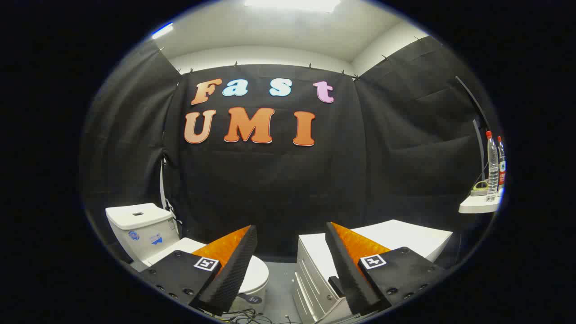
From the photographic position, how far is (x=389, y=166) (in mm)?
901

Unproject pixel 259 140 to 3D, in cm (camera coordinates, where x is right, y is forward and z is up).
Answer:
(-24.9, 108.5, 21.6)

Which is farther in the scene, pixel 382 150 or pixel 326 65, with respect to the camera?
pixel 326 65

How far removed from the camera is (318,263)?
12.44 inches

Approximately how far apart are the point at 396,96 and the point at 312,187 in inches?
42.00

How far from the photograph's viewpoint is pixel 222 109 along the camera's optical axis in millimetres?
1065

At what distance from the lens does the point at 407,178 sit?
0.724 meters

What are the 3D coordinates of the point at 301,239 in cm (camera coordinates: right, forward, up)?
(3.6, 49.8, -33.8)

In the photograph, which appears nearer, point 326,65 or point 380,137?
point 380,137

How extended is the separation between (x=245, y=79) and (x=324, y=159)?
3.655 feet

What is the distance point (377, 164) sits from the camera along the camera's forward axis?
1.020 m

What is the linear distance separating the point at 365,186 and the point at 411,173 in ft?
1.576

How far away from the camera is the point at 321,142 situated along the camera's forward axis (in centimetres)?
112.5

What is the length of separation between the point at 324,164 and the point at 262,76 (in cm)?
109.8

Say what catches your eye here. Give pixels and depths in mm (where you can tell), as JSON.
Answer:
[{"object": "white drawer cabinet", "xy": [315, 270], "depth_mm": 298}, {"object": "small white shelf", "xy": [479, 204]}]

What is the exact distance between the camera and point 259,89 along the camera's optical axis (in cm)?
110.2

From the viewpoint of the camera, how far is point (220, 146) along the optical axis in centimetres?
106.4
